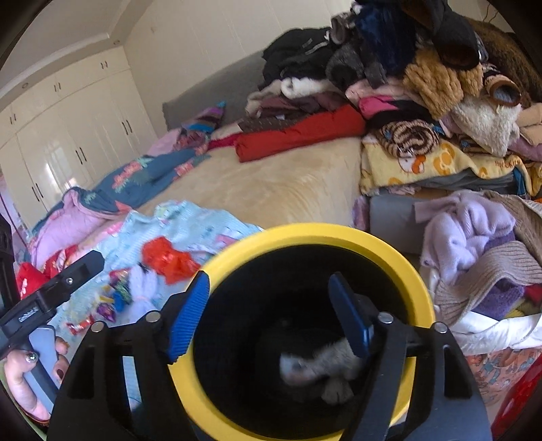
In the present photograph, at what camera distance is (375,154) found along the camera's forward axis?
614 millimetres

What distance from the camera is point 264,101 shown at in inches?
31.39

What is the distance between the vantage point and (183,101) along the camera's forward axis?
1749mm

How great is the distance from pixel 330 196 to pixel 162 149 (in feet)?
4.009

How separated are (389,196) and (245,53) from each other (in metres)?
1.632

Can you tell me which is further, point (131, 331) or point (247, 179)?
point (247, 179)

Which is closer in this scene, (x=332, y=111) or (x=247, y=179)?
(x=247, y=179)

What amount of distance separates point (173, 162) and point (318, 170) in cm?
85.3

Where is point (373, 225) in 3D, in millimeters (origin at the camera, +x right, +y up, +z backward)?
(377, -9, -688)

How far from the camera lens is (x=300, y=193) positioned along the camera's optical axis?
1.555 ft

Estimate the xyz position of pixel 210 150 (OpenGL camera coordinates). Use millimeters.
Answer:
(-419, 510, -1368)

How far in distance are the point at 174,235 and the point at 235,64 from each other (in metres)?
1.592

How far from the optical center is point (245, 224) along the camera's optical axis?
1.259ft

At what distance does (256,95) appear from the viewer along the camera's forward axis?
84.2 cm

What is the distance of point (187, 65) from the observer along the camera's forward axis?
1.638 m

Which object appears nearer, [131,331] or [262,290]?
[131,331]

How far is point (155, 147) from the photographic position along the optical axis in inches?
52.37
